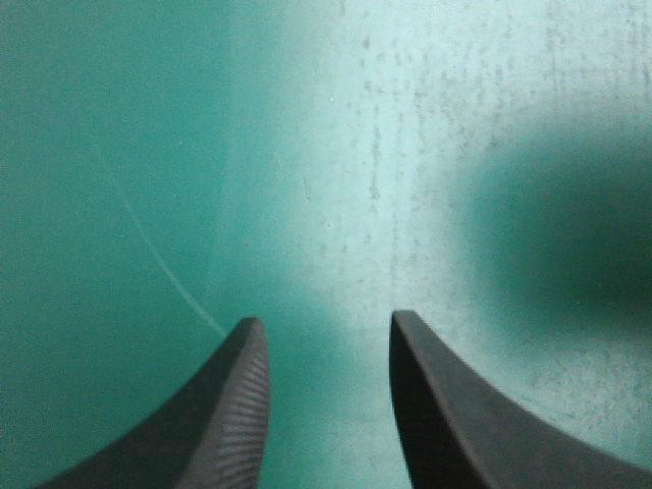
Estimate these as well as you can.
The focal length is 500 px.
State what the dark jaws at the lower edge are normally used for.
Gripping and holding objects.

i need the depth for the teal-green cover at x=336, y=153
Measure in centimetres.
23.4 centimetres.

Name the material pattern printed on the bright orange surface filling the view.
The surface is teal-green, not orange.

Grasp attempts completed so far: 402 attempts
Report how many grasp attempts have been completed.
402 attempts.

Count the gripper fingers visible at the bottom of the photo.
There are two gripper fingers.

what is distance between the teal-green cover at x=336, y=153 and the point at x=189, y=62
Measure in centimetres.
About 8.1 centimetres apart.

